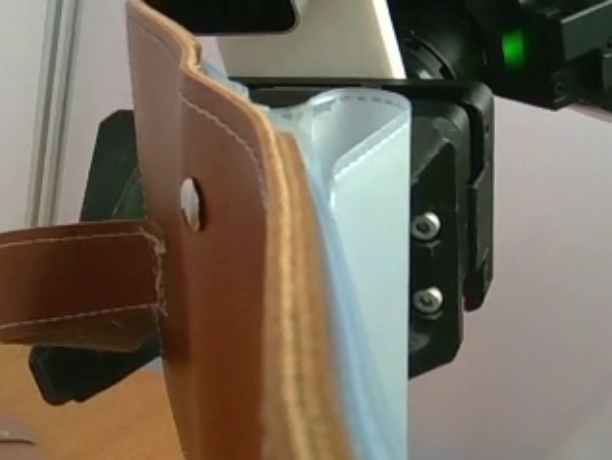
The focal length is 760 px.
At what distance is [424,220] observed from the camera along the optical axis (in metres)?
0.176

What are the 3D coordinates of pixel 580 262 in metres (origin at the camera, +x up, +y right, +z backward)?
(-0.035, 0.288, -0.790)

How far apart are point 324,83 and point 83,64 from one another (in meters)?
0.822

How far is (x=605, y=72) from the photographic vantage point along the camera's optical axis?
27.3 cm

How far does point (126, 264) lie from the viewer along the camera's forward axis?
148mm

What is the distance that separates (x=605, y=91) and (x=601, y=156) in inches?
20.39

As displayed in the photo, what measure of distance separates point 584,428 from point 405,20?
2.246 feet

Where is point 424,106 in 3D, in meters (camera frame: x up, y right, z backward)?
(0.030, 0.029, -0.189)

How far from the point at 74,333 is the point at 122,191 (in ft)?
0.155

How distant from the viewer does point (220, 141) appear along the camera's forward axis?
0.106 metres

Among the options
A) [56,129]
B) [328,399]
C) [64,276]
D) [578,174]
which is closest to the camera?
[328,399]

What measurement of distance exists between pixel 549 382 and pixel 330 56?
70.7 cm

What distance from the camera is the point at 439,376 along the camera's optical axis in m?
0.859

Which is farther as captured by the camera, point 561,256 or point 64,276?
point 561,256

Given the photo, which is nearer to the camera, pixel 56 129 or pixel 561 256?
pixel 561 256

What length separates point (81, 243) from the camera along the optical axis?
149 mm

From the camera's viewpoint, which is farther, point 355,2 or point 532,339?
point 532,339

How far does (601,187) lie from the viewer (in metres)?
0.771

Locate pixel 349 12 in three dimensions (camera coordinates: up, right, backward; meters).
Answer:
(0.053, 0.011, -0.190)

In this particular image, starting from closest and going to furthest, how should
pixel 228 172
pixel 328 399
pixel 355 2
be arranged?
1. pixel 328 399
2. pixel 228 172
3. pixel 355 2

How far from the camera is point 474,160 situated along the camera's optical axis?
0.192 metres

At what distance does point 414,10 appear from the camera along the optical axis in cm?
26.5

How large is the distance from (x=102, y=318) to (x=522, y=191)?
705mm
